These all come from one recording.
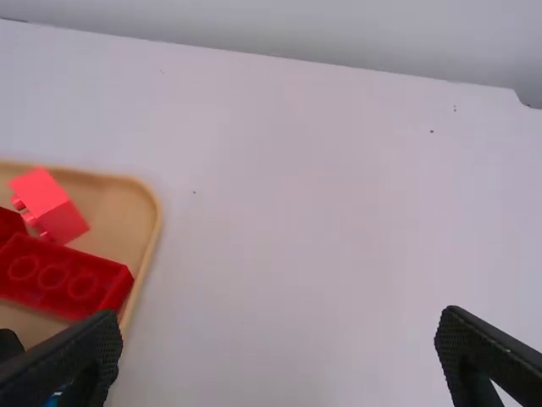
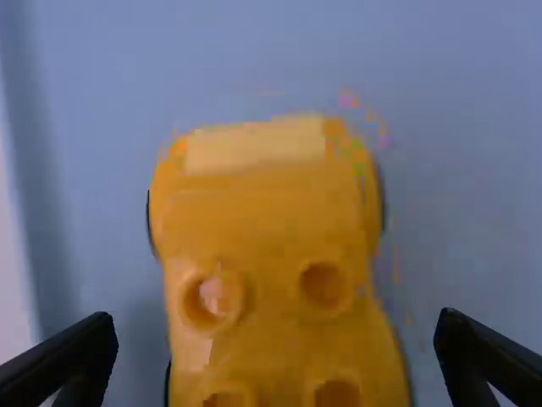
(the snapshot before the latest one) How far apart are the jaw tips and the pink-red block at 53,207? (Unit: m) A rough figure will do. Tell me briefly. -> Around 0.15 m to the pink-red block at 53,207.
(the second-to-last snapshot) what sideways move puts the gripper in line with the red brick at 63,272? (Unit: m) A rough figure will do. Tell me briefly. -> Best guess: 0.11 m left.
